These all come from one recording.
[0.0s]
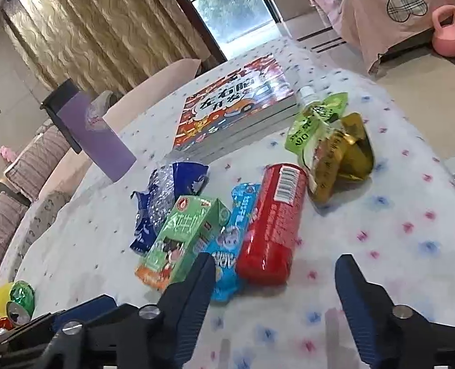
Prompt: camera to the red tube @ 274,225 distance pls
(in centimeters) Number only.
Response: 17.3

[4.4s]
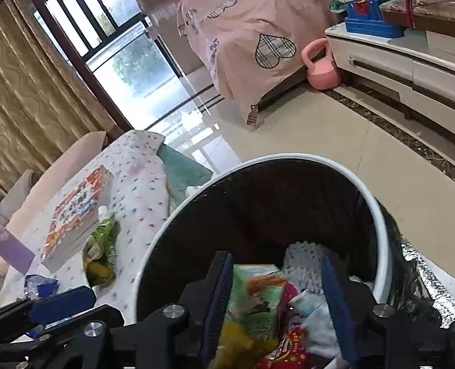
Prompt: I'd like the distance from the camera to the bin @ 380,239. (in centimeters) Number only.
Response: 12.7

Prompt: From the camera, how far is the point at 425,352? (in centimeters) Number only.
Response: 5.2

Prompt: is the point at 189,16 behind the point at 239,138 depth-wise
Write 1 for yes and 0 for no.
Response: 1

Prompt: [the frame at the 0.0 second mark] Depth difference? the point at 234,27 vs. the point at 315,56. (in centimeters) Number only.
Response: 283.4

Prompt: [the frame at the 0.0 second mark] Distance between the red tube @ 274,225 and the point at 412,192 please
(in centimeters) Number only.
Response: 9.4

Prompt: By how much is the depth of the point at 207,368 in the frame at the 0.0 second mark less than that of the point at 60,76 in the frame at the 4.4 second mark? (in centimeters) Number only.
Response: 167.8

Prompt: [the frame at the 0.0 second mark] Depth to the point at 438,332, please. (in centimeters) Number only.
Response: 5.7

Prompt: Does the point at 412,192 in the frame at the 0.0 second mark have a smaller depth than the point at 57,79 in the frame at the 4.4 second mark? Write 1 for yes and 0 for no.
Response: 1

